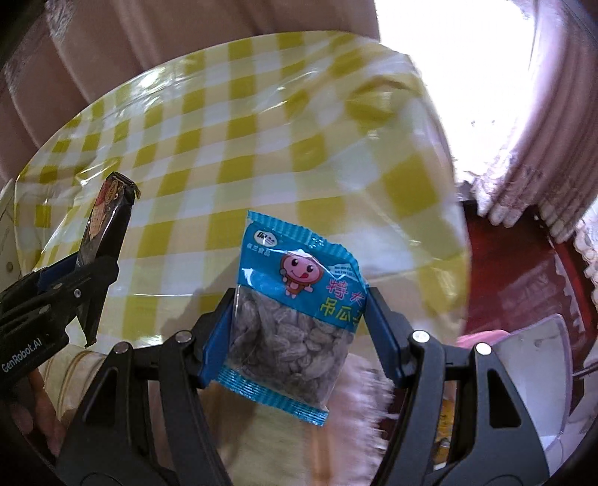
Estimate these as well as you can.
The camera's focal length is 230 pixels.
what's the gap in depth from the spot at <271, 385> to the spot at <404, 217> 136 millimetres.
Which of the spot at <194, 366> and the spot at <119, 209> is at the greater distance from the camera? The spot at <119, 209>.
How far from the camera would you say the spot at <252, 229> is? 114 millimetres.
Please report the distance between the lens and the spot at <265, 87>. 384 millimetres.
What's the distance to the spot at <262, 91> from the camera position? 386 millimetres.
